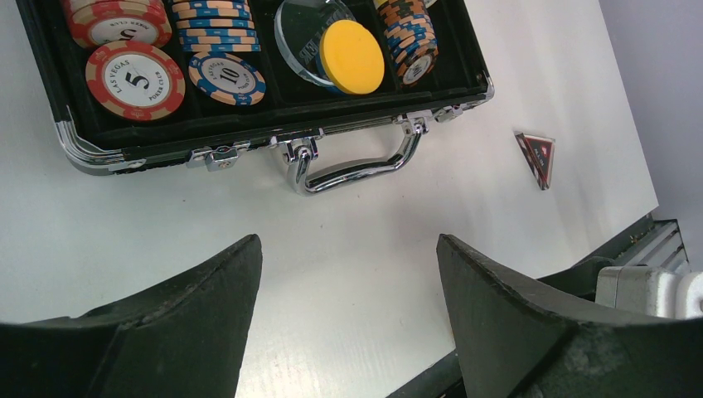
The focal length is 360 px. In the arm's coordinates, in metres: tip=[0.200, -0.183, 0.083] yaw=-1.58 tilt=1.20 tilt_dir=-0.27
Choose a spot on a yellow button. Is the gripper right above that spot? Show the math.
Yellow button: pixel (350, 49)
Spot straight below the gripper: (276, 256)
Offset right in the image ≈ 0.030 m
Offset up in the image ≈ 0.132 m
Image right, in the arm's axes = (cos(yaw), sin(yaw)) = (cos(-1.58), sin(-1.58)) = (-0.009, -1.000)
Image up, in the arm's axes = (-sin(yaw), cos(yaw)) = (1.000, -0.009)
Move = offset right × image right + offset up × image up = 0.030 × (-0.009, -1.000) + 0.132 × (1.000, -0.009) = (0.132, -0.031) m
New position = tip + move = (0.200, -0.183) + (0.132, -0.031) = (0.332, -0.214) m
Distance to move = √(0.132² + (-0.031)²) = 0.136 m
Lined up (within 0.02 m)? 0.136 ≥ 0.02, so no
